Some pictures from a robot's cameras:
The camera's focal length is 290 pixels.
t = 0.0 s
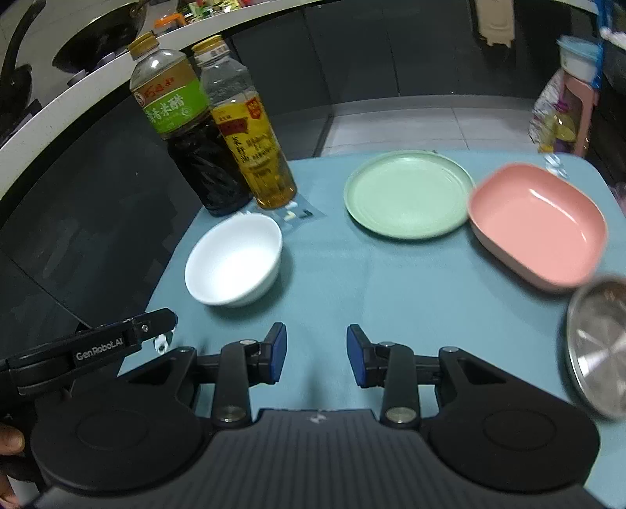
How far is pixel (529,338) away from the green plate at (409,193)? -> around 195 millimeters
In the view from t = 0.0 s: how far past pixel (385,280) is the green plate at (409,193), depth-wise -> around 54 millimeters
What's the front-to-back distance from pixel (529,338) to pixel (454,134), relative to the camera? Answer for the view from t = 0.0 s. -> around 1023 millimeters
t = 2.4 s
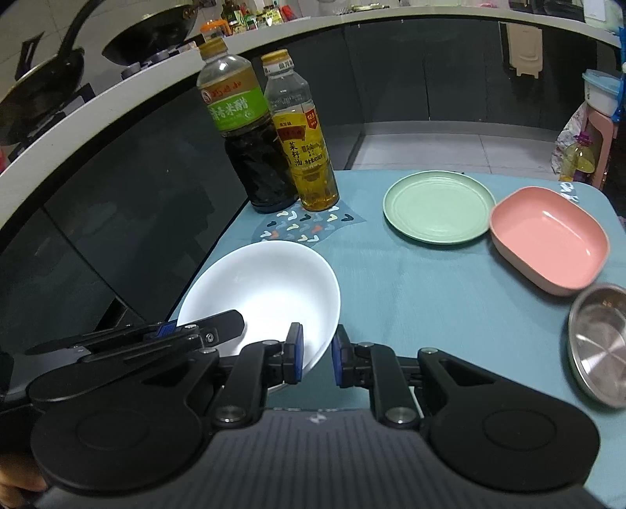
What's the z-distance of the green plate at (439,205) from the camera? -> around 336 millimeters
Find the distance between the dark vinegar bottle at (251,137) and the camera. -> around 344 millimeters
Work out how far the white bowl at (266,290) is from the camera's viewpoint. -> around 185 millimeters
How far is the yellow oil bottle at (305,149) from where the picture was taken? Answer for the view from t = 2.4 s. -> around 329 millimeters
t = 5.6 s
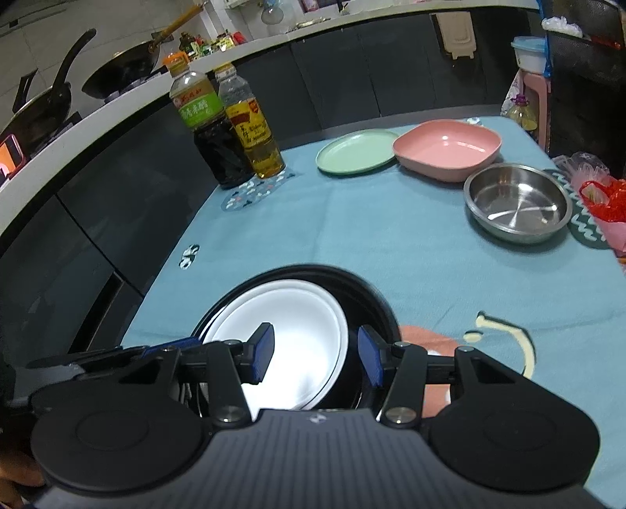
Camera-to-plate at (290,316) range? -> around 190 millimeters
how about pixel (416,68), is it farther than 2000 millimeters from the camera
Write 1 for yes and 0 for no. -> 0
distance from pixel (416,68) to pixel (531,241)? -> around 1560 millimeters
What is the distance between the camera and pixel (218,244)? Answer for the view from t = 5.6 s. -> around 398 millimeters
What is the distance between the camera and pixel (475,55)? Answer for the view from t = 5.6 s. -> around 1132 millimeters
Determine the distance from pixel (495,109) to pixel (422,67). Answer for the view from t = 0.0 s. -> around 479 millimeters
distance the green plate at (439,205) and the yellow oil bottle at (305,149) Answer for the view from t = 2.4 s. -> around 177 millimeters
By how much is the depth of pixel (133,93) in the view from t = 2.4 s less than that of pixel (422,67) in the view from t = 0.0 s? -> 867 millimeters
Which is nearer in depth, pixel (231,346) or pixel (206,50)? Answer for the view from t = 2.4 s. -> pixel (231,346)
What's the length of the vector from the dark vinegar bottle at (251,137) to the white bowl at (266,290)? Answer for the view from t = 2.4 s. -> around 243 millimeters
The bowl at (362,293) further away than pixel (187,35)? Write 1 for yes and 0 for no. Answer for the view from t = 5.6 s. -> 0
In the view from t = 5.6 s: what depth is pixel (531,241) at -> around 214 millimeters
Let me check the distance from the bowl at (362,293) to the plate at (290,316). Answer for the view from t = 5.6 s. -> around 51 millimeters
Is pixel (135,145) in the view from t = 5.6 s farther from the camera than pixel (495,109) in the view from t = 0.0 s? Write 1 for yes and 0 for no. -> 0
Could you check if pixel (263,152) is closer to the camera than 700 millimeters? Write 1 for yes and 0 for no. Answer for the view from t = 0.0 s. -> 1
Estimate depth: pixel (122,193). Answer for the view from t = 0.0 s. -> around 388 millimeters
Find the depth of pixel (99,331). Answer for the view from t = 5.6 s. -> around 386 millimeters
